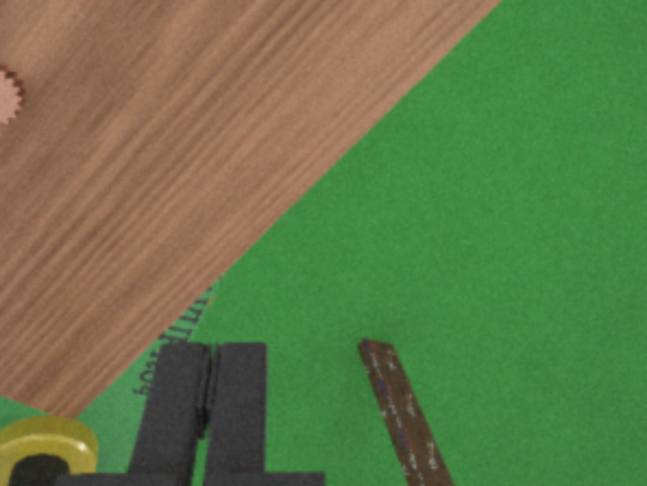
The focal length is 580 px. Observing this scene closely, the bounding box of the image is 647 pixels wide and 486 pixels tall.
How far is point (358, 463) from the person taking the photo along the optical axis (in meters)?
2.429

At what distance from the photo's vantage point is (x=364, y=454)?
240.3cm

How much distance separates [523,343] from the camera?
221.3cm

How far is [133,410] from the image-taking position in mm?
535

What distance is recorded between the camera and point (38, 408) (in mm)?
505

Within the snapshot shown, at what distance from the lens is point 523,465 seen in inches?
107.01
